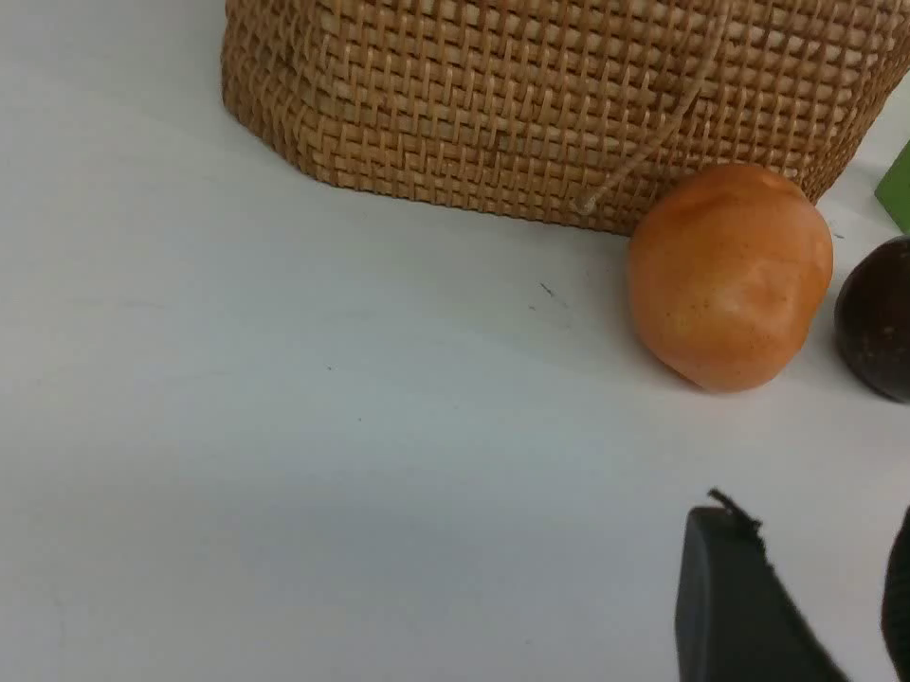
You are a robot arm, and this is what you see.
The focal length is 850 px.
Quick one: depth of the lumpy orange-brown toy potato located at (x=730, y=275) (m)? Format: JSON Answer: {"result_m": 0.26}
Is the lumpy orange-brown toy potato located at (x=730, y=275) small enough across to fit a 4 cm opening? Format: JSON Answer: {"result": false}
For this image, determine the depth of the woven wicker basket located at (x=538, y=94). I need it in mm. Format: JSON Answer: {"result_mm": 294}
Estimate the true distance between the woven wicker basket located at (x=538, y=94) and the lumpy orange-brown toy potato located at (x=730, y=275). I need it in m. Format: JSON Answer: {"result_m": 0.09}
